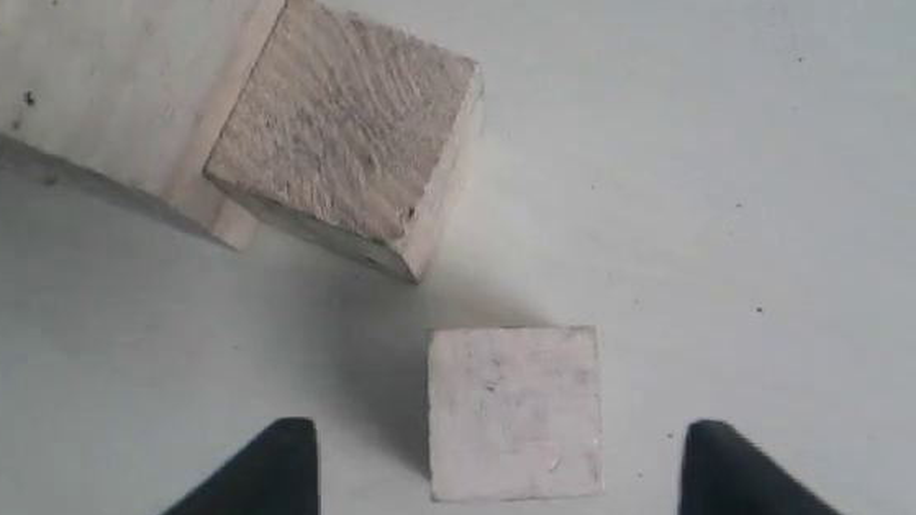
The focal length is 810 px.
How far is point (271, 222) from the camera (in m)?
0.226
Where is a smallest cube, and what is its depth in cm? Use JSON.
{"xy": [516, 407], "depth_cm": 18.0}
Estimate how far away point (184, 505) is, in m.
0.090
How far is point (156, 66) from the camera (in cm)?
17.7
